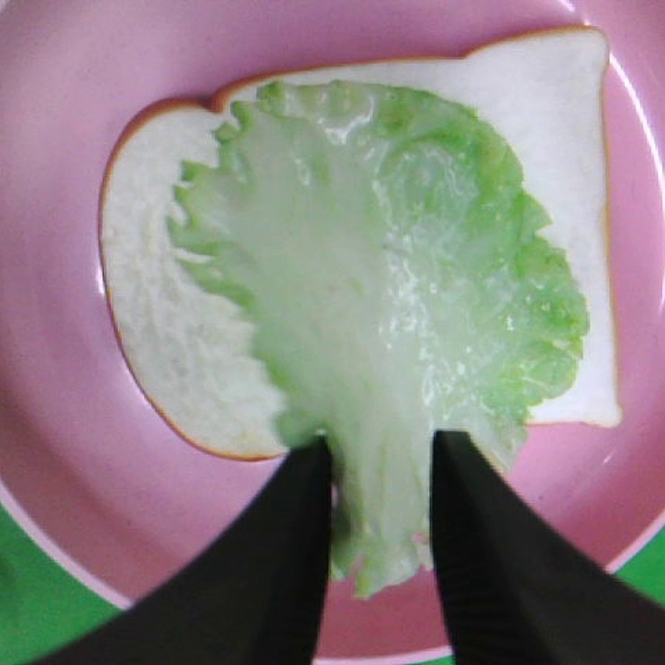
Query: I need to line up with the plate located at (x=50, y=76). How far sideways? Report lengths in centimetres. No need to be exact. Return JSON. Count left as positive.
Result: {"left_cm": 8}
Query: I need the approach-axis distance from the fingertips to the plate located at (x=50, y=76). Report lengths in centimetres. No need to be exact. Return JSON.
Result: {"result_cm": 7}
